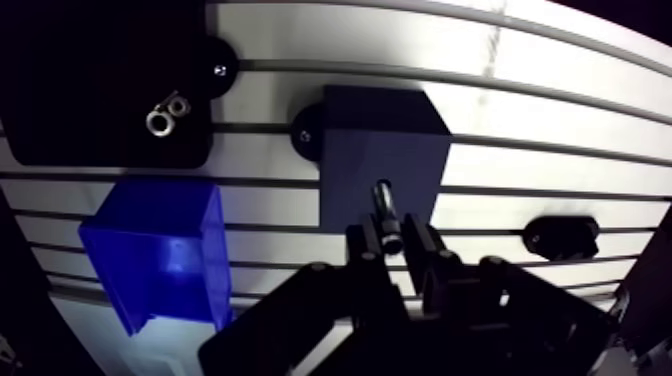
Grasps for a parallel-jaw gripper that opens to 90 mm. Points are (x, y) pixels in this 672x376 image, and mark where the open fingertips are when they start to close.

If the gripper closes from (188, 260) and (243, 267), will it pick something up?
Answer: Yes

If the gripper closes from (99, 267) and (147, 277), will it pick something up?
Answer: Yes

